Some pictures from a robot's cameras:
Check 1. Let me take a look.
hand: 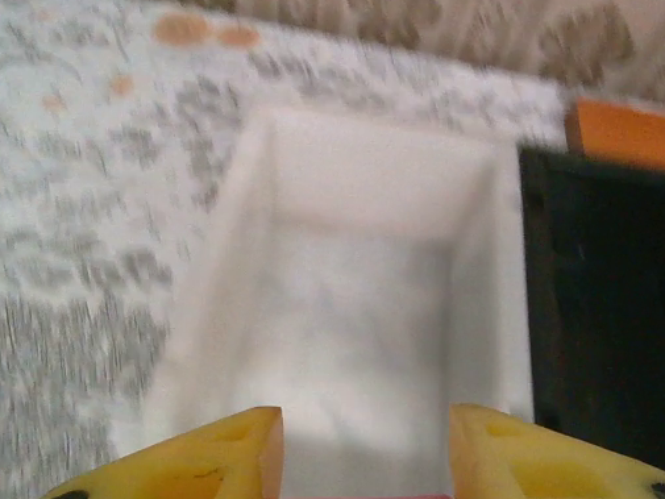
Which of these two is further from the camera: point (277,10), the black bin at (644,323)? Point (277,10)
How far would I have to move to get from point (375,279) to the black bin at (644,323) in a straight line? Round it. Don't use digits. Six inches
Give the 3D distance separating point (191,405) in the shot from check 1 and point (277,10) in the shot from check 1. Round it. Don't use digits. Thirteen inches
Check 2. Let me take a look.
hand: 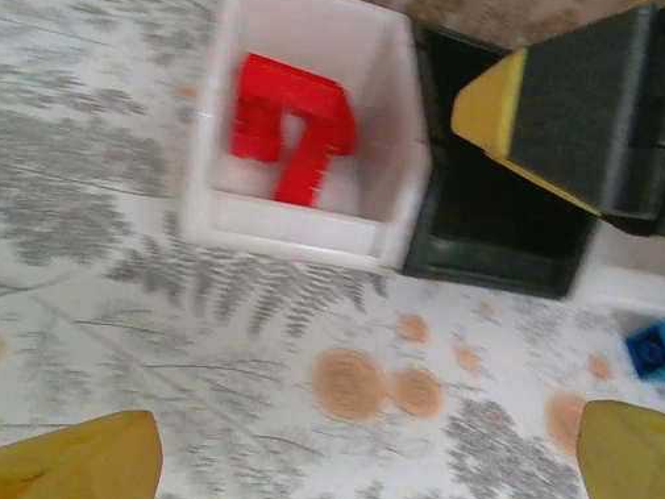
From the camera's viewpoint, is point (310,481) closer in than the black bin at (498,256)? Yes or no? Yes
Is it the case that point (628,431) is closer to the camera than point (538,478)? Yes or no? Yes
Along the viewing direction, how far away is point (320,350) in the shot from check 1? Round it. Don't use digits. Ten inches
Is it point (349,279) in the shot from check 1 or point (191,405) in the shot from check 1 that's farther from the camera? Point (349,279) in the shot from check 1
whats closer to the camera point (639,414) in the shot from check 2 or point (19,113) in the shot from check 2 Point (639,414) in the shot from check 2
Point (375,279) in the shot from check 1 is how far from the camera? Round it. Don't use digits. Eleven inches
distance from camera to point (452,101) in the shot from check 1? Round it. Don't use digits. Fourteen inches
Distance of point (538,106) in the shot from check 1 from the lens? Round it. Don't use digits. Fourteen inches
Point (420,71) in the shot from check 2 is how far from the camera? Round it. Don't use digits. Thirteen inches
